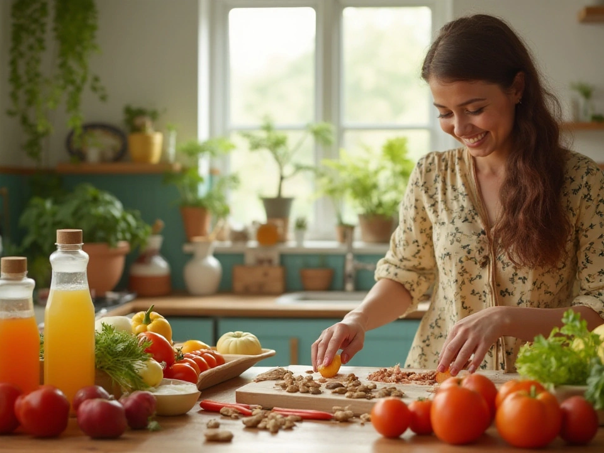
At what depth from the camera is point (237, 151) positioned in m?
4.30

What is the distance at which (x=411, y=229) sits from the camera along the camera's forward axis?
2.15 meters

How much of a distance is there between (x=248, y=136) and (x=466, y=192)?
214cm

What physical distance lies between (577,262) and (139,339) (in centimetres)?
106

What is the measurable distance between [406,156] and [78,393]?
286 centimetres

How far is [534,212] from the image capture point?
72.4 inches

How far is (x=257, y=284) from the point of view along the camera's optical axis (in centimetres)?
394

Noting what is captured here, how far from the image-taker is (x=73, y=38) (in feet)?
12.8

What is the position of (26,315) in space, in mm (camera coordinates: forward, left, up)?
(1361, 469, -151)

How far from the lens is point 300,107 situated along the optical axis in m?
4.26

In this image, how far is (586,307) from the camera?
1.78 m

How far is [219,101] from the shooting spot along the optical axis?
14.1ft

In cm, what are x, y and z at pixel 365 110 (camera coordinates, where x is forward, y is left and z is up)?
(423, -34, 62)

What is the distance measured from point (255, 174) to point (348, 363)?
142cm

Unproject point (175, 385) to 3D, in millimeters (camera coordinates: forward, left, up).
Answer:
(1493, 238, -299)

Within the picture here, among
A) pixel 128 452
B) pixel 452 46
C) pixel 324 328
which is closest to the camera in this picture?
pixel 128 452

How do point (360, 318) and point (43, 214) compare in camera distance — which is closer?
point (360, 318)

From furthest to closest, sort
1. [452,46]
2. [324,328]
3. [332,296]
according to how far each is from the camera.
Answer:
[332,296], [324,328], [452,46]

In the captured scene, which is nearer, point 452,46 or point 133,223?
point 452,46

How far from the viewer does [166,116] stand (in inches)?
160

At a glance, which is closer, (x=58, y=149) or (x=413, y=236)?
(x=413, y=236)

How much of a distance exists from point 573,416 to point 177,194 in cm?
308

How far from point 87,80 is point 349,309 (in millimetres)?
1875
